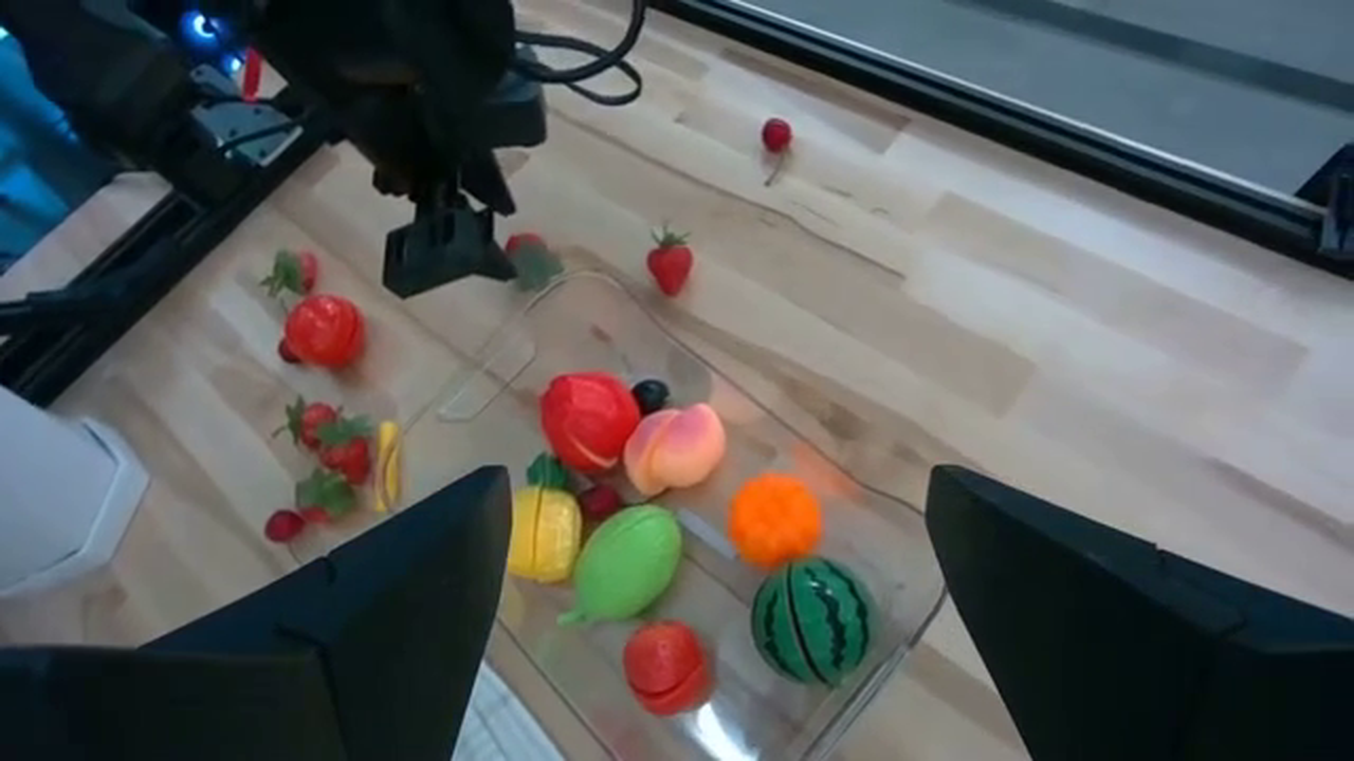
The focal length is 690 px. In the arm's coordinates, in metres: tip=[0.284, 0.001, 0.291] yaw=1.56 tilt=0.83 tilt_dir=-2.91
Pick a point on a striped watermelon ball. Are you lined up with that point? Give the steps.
Striped watermelon ball: pixel (811, 605)
Where the gripper would land if lowered straight down: (826, 630)
Offset right in the image: about -0.006 m
Offset up in the image: about 0.011 m
Image right, in the arm's axes = (cos(yaw), sin(yaw)) = (cos(1.56), sin(1.56)) = (0.011, 1.000)
Image up, in the arm's axes = (-sin(yaw), cos(yaw)) = (-1.000, 0.011)
Move = offset right * image right + offset up * image up = -0.006 * (0.011, 1.000) + 0.011 * (-1.000, 0.011) = (-0.011, -0.006) m
Target = tip + move = (0.284, 0.001) + (-0.011, -0.006) = (0.273, -0.005) m
Length of the move = sqrt((-0.011)^2 + (-0.006)^2) = 0.013 m
Lined up (within 0.02 m)? 0.013 < 0.02, so yes
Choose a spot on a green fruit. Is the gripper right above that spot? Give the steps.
Green fruit: pixel (631, 550)
Where the gripper would land if lowered straight down: (826, 630)
Offset right in the image: about -0.101 m
Offset up in the image: about 0.045 m
Image right, in the arm's axes = (cos(yaw), sin(yaw)) = (cos(1.56), sin(1.56)) = (0.011, 1.000)
Image up, in the arm's axes = (-sin(yaw), cos(yaw)) = (-1.000, 0.011)
Move = offset right * image right + offset up * image up = -0.101 * (0.011, 1.000) + 0.045 * (-1.000, 0.011) = (-0.046, -0.101) m
Target = tip + move = (0.284, 0.001) + (-0.046, -0.101) = (0.238, -0.100) m
Length of the move = sqrt((-0.046)^2 + (-0.101)^2) = 0.111 m
Lined up (within 0.02 m)? 0.111 >= 0.02, so no
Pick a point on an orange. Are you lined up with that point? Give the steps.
Orange: pixel (777, 514)
Where the gripper would land if lowered straight down: (826, 630)
Offset right in the image: about -0.022 m
Offset up in the image: about 0.061 m
Image right, in the arm's axes = (cos(yaw), sin(yaw)) = (cos(1.56), sin(1.56)) = (0.011, 1.000)
Image up, in the arm's axes = (-sin(yaw), cos(yaw)) = (-1.000, 0.011)
Move = offset right * image right + offset up * image up = -0.022 * (0.011, 1.000) + 0.061 * (-1.000, 0.011) = (-0.061, -0.021) m
Target = tip + move = (0.284, 0.001) + (-0.061, -0.021) = (0.223, -0.020) m
Length of the move = sqrt((-0.061)^2 + (-0.021)^2) = 0.065 m
Lined up (within 0.02 m)? 0.065 >= 0.02, so no
